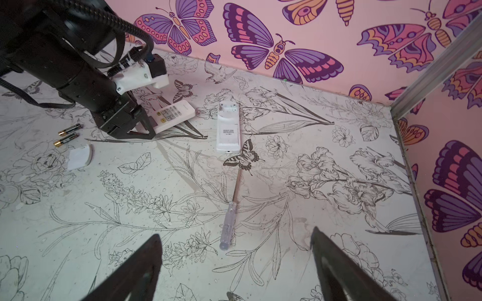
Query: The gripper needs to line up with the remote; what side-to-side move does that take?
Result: 146 mm to the left
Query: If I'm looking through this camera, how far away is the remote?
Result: Approx. 404 mm
